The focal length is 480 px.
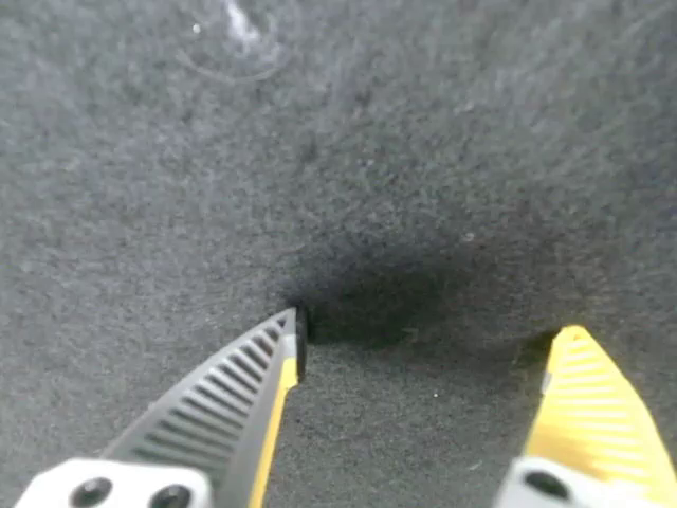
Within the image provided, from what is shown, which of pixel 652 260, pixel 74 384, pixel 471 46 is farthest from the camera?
pixel 74 384

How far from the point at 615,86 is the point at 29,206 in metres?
0.133

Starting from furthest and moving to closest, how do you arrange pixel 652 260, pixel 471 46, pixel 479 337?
pixel 479 337
pixel 652 260
pixel 471 46

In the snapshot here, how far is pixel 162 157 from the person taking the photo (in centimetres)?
10.9

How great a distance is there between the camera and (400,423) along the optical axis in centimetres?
15.9

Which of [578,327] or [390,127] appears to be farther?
[578,327]

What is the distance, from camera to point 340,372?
0.146 m

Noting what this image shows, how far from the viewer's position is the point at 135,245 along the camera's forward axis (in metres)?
0.125

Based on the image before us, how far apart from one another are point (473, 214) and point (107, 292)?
0.101 meters

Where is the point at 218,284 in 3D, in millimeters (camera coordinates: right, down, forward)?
(-30, 10, 131)

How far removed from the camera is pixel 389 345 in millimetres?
137

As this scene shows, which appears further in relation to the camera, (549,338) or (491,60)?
(549,338)

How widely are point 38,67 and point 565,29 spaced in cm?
10.2

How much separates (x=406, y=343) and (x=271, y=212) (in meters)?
0.054

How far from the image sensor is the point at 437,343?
5.28 inches

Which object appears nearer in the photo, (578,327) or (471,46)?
(471,46)

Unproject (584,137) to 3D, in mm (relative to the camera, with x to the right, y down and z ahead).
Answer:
(50, -22, 94)

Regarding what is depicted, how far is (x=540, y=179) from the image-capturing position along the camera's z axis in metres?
0.101

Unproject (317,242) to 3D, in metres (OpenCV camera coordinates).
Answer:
(-0.002, -0.001, 0.118)

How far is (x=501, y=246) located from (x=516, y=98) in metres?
0.035

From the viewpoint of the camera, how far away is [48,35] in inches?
3.75

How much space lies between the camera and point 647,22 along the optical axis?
0.082 m

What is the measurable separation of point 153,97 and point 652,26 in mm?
94
